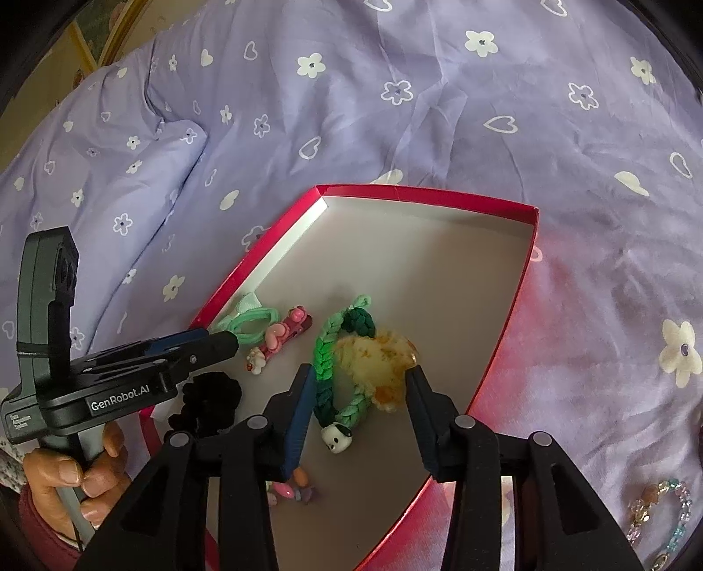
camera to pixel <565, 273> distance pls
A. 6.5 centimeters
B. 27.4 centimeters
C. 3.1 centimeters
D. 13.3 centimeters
D
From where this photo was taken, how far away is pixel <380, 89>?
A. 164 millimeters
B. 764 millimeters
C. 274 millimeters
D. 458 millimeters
C
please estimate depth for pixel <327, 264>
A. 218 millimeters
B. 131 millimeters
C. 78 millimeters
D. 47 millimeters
A
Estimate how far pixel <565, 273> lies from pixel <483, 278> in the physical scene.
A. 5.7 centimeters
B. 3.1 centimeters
A
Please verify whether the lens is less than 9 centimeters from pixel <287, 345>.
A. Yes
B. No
B
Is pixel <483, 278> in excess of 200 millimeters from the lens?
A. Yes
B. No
B
